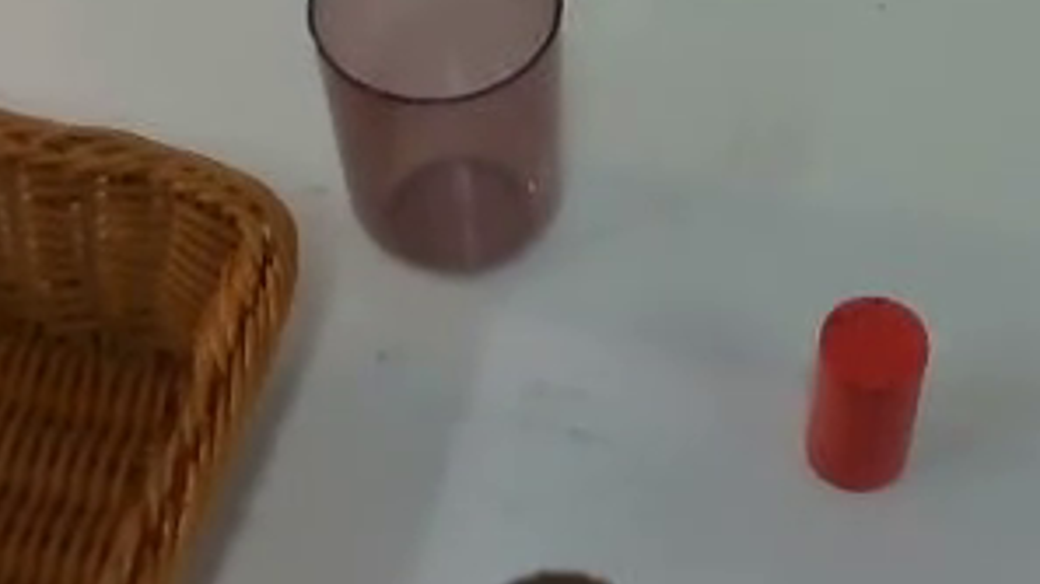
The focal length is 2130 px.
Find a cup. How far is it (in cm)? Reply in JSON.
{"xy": [435, 8], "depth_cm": 62.3}
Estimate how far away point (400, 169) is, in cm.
59.7
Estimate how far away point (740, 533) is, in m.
0.598
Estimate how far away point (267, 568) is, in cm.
58.6
